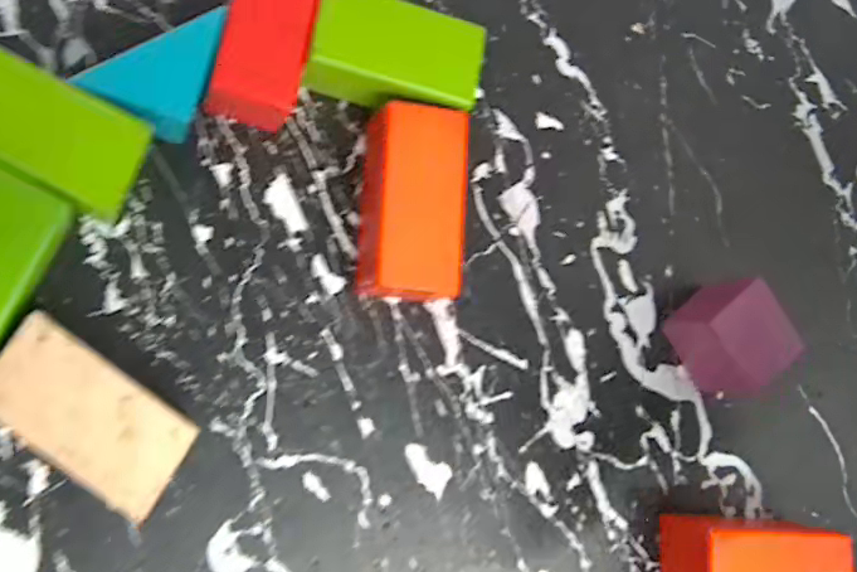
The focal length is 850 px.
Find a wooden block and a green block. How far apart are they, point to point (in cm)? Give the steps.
Wooden block: pixel (59, 394), depth ~ 24.1 cm
Green block: pixel (9, 111), depth ~ 25.0 cm
Offset across the image ~ 7.8 cm
Depth offset = 25.0 - 24.1 = 0.9 cm
Straight-line distance = sqrt(offset across the image**2 + depth offset**2) = sqrt(7.8**2 + 0.9**2) = 7.9 cm
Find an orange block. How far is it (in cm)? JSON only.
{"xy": [739, 568], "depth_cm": 28.1}
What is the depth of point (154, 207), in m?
0.285
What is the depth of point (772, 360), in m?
0.297
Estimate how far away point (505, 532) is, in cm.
29.4
